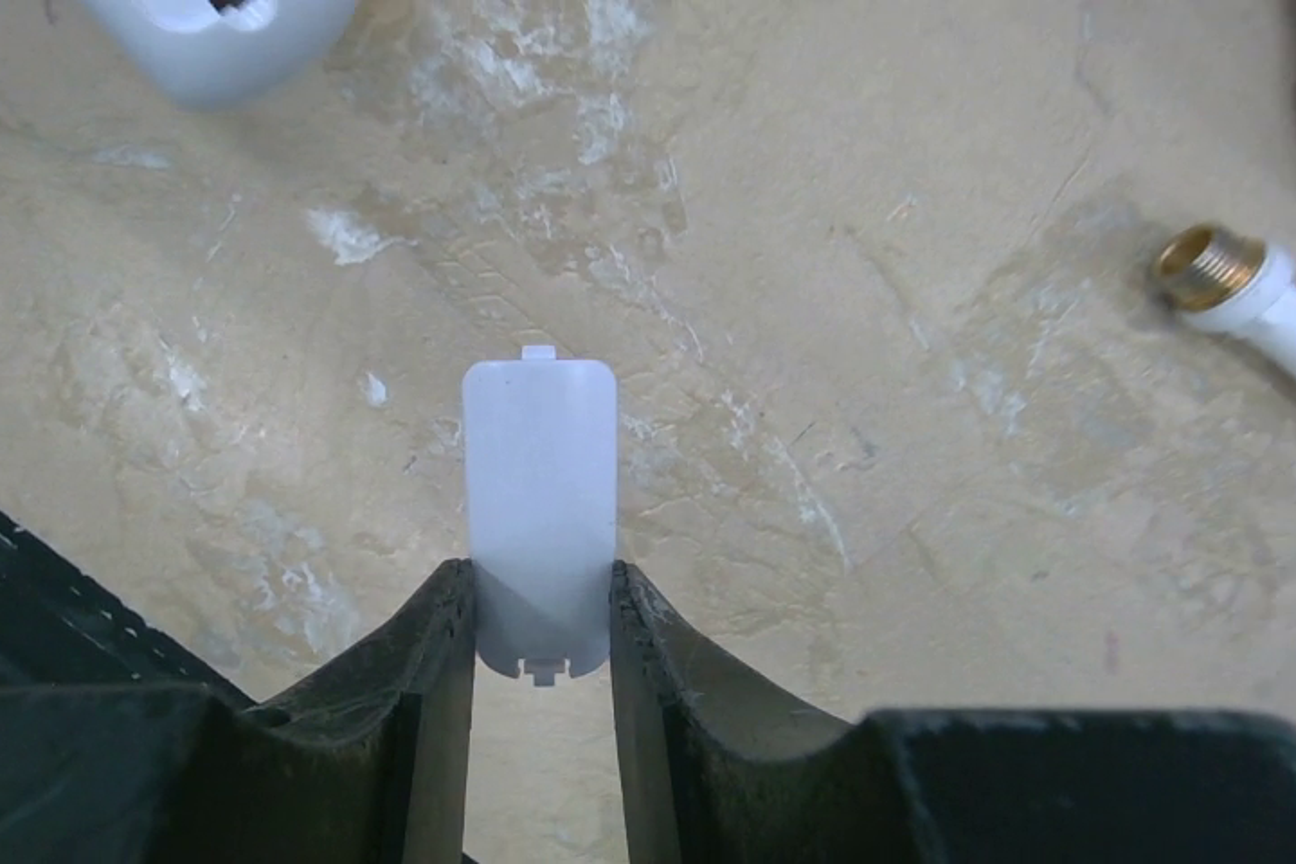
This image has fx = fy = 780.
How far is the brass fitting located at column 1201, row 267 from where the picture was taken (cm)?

I'd say 21.4 centimeters.

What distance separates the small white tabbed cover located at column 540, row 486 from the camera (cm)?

About 14.2 centimeters from the camera.

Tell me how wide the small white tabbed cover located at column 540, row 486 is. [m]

Close to 0.027 meters.

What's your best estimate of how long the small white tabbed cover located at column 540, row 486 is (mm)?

close to 65 millimeters

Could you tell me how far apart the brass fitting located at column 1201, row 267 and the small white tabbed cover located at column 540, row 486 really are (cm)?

Somewhere around 20.4 centimeters.

